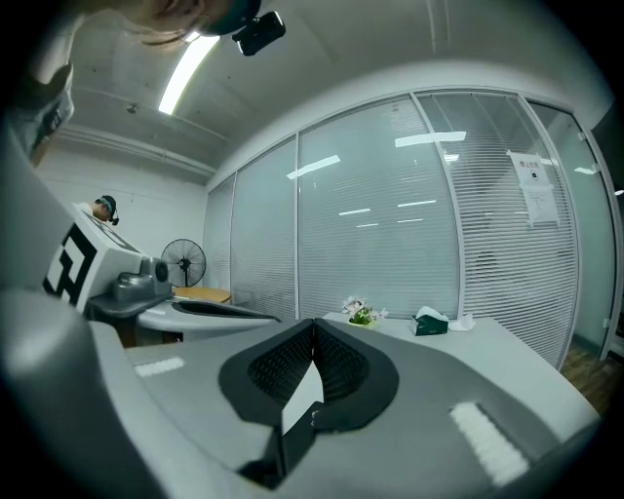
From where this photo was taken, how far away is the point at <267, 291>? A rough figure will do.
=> Approximately 1.30 m.
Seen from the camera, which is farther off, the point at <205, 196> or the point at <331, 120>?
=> The point at <205, 196>.
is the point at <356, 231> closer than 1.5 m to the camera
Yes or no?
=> Yes.
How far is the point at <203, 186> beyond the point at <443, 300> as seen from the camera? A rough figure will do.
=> Approximately 1.79 m.
